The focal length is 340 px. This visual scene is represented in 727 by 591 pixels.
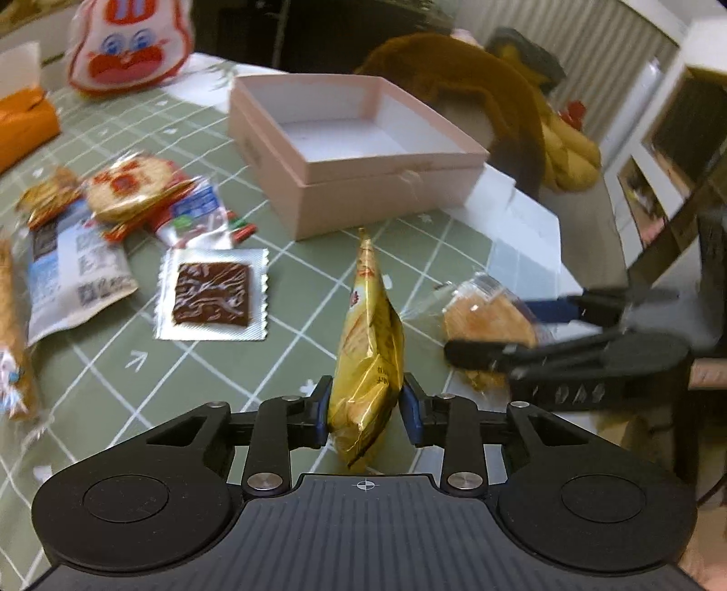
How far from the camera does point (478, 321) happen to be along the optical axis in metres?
0.200

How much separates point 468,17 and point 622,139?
248.7 centimetres

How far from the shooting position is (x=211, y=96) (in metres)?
0.377

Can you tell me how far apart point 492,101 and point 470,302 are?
58.6 centimetres

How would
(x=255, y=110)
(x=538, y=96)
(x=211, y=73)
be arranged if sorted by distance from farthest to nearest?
(x=538, y=96) > (x=211, y=73) > (x=255, y=110)

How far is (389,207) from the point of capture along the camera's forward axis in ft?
0.927

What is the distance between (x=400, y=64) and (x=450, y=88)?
0.138 metres

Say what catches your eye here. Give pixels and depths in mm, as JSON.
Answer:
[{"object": "gold snack bag", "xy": [368, 346], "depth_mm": 120}]

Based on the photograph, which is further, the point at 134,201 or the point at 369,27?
the point at 369,27

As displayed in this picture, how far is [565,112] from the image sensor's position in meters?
2.503

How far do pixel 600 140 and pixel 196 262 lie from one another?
4858 mm

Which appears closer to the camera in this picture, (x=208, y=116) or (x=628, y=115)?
(x=208, y=116)

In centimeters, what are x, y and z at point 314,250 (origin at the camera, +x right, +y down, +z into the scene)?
(-3.8, -3.8, 25.1)

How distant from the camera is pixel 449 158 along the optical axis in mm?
272

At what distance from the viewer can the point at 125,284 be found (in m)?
0.182

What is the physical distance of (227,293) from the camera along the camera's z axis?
19.8 centimetres

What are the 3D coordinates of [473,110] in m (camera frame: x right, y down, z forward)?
(0.229, -0.401, 0.610)

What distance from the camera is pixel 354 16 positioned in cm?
150.7
